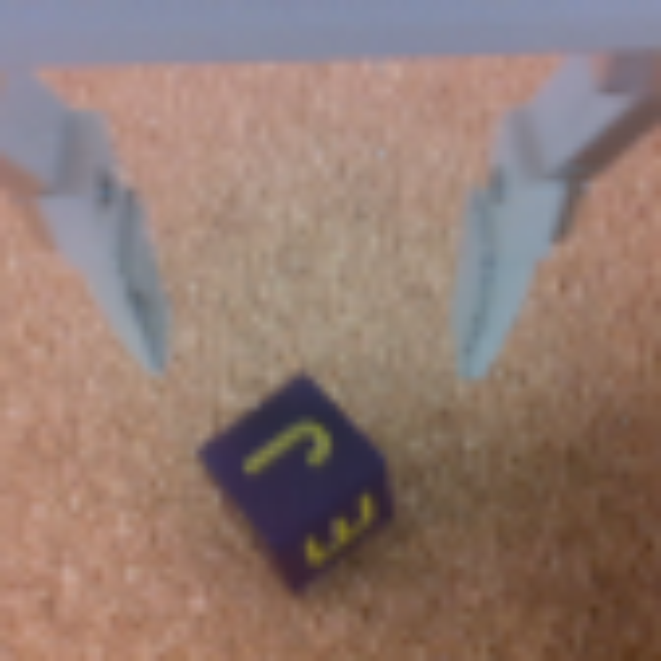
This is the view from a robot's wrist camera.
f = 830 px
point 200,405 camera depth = 25.0 cm
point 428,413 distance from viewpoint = 23.8 cm
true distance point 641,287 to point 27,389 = 19.2 cm
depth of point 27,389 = 26.2 cm
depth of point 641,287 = 25.3 cm
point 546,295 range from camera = 25.6 cm
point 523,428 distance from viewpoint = 23.2 cm
